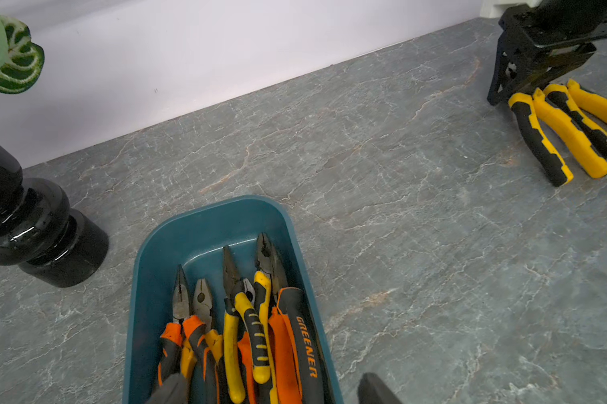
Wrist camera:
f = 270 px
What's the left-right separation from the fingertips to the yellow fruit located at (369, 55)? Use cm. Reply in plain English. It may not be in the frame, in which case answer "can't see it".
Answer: can't see it
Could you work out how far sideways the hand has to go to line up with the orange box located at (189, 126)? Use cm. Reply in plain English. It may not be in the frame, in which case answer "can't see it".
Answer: can't see it
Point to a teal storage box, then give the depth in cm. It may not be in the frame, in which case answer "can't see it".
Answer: (145, 299), 26.7 centimeters
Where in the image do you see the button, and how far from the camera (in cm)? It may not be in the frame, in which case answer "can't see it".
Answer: can't see it
